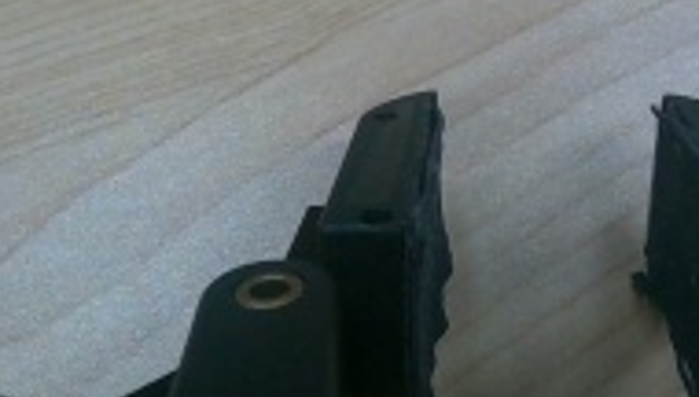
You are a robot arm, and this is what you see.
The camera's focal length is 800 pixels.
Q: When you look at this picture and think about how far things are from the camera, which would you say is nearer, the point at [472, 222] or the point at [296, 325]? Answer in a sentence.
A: In the depth comparison of the point at [472, 222] and the point at [296, 325], the closer one is the point at [296, 325].
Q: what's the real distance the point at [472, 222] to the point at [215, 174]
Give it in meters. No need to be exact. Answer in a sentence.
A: A straight line from the point at [472, 222] to the point at [215, 174] would be 0.04 metres long.
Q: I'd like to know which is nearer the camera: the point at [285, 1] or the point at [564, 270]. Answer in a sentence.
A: Between the point at [564, 270] and the point at [285, 1], the nearer to the camera turns out to be the point at [564, 270].
